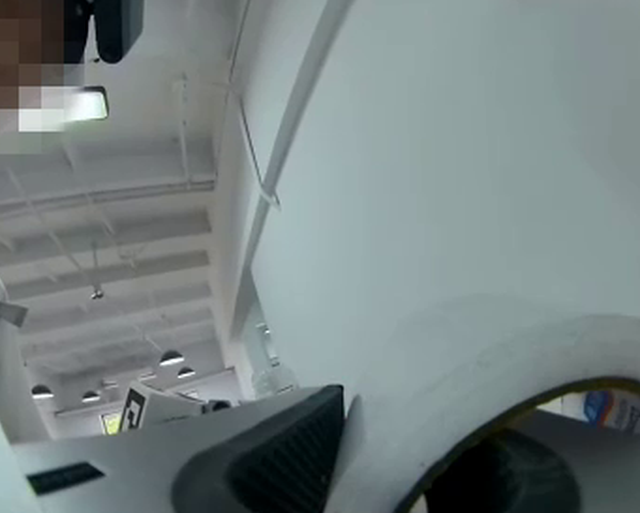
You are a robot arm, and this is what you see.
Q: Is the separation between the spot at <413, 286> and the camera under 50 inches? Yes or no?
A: Yes
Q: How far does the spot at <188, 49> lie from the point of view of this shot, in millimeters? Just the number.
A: 1606
